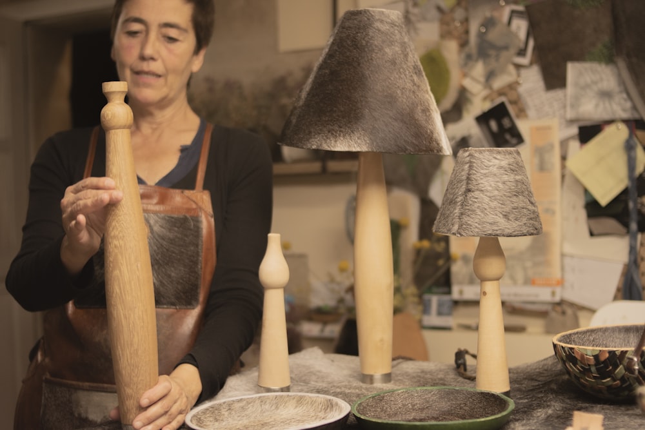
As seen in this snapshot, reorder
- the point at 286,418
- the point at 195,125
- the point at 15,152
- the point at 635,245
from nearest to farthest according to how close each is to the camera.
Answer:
the point at 286,418 → the point at 195,125 → the point at 635,245 → the point at 15,152

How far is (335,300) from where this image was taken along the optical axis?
2510 millimetres

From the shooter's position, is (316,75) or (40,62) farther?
(40,62)

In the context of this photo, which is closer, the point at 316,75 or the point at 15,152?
the point at 316,75

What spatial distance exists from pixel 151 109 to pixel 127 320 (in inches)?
22.9

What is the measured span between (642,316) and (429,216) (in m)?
1.07

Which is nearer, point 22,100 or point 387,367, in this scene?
point 387,367

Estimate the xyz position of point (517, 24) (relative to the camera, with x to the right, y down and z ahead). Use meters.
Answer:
(0.62, -0.61, 2.22)

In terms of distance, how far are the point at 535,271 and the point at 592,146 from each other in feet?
1.39

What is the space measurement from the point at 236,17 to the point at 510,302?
57.8 inches

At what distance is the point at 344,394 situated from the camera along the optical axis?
98 centimetres

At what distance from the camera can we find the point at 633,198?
206cm

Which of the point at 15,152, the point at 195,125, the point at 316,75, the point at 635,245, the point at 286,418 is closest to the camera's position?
the point at 286,418

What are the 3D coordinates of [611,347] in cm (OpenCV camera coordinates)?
(42, 19, 101)

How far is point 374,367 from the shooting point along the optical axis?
1.05 metres

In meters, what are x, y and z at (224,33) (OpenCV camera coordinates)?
(-0.38, -0.71, 2.72)

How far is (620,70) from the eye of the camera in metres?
2.08

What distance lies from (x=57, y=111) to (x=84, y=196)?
124 inches

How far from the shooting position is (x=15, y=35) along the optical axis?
3473 millimetres

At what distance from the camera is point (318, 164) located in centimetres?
252

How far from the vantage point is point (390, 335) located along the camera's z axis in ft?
3.48

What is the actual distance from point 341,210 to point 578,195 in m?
0.81

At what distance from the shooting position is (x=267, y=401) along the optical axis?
0.90m
